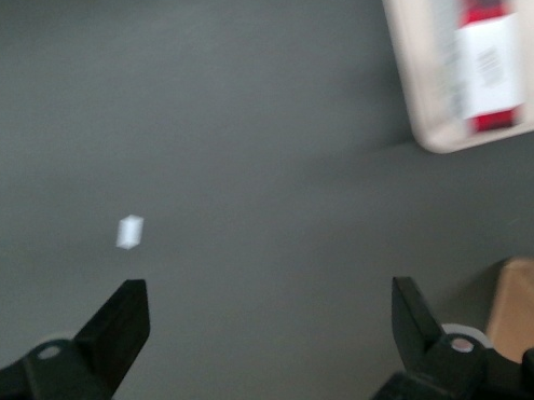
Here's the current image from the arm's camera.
how far do I still have to push forward to be even with the small white scrap
I need it in millimeters. Answer in JSON. -> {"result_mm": 319}
Where's the tray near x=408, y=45 relative to you, gripper frame, all three ways, in millimeters? Answer in JSON. Use signs: + is right and up and forward. -> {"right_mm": 126, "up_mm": 110, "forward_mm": 280}
Q: fingertip offset to the box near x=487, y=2 in gripper frame, in millimeters? Answer in JSON. Use signs: + is right and up and forward. -> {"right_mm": 160, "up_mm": 135, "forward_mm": 182}
